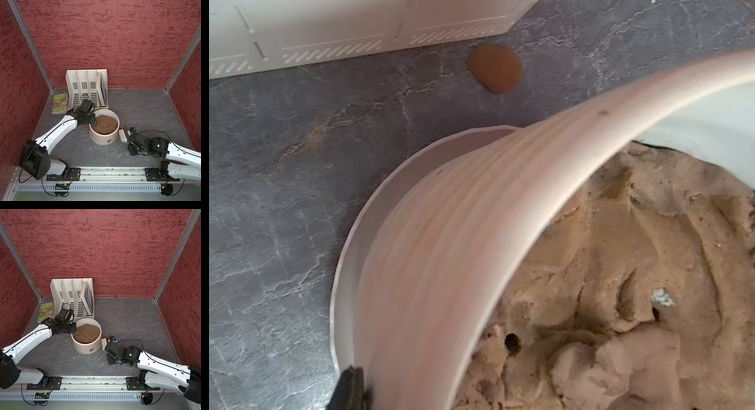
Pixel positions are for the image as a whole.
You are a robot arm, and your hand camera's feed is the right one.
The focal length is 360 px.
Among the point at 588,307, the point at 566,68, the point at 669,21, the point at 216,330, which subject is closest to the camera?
the point at 588,307

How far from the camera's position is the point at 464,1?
0.625 ft

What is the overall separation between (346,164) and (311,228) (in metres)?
0.044

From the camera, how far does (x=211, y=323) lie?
0.184 m

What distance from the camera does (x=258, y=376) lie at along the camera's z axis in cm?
19.6

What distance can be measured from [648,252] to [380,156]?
14.9cm

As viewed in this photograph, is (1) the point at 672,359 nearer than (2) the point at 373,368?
No

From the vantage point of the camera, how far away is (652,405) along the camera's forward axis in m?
0.162

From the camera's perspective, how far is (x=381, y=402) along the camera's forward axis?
2.71 inches

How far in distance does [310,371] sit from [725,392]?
202mm

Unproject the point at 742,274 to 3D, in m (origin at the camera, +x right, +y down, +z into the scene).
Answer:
(0.098, 0.025, 0.175)

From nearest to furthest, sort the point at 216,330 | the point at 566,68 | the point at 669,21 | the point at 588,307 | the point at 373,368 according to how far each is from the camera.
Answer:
the point at 373,368, the point at 588,307, the point at 216,330, the point at 566,68, the point at 669,21

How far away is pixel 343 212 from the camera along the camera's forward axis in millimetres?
214

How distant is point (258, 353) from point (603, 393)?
0.183m

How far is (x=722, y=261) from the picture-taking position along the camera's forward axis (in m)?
0.172

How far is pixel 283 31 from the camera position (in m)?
0.157

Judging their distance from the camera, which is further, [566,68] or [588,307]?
[566,68]

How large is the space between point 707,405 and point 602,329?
0.165ft

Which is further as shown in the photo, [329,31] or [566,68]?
[566,68]

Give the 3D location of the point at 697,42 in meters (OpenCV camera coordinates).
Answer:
(0.159, -0.119, 0.321)

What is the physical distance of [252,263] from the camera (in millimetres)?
193

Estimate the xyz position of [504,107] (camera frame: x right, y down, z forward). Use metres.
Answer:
(0.013, -0.064, 0.258)

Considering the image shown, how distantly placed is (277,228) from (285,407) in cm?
10.3
